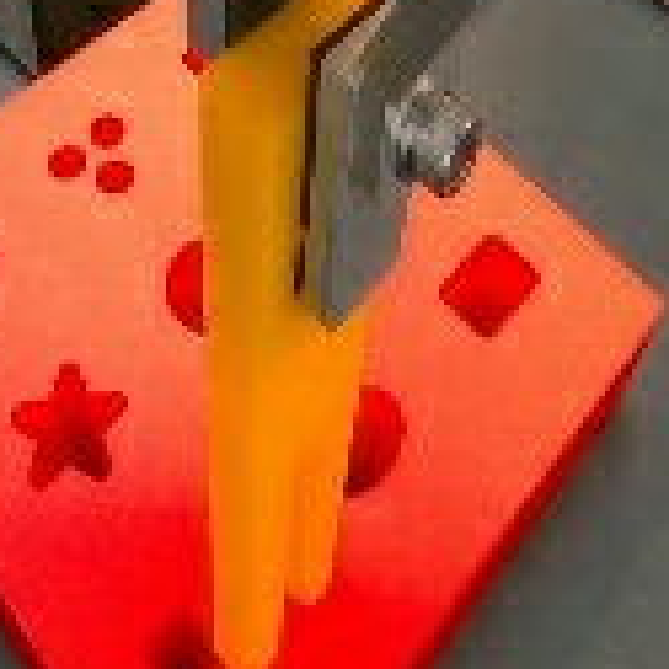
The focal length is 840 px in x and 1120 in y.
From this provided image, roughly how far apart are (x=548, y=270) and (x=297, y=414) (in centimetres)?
17.6

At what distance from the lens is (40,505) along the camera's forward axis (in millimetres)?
252

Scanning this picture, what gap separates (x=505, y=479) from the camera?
279mm

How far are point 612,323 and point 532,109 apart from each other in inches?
5.91

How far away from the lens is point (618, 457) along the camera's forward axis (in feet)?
1.137

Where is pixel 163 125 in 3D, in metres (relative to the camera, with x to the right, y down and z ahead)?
(-0.070, -0.063, 0.338)

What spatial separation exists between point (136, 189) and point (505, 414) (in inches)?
5.92

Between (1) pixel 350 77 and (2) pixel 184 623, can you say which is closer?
(1) pixel 350 77

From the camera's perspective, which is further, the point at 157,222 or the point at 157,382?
the point at 157,222

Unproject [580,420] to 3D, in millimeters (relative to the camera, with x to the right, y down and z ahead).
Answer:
(83, 22, 295)

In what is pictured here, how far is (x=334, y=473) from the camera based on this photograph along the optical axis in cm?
21.5

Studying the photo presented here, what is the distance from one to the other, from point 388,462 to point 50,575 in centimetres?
12.2

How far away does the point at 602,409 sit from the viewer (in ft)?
1.045

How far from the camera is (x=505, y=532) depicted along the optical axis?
0.908ft

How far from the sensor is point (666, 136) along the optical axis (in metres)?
0.444

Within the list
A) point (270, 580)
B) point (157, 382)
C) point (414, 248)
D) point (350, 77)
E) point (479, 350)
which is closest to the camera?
point (350, 77)

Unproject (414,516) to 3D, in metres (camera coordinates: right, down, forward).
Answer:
(0.025, 0.043, 0.268)

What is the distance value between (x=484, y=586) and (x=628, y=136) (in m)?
0.221

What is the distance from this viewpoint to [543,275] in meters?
0.324

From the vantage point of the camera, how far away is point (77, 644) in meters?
0.234

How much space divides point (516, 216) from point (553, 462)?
8.3cm

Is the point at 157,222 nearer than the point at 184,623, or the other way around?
the point at 184,623

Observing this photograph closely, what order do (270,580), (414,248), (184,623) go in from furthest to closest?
1. (414,248)
2. (184,623)
3. (270,580)
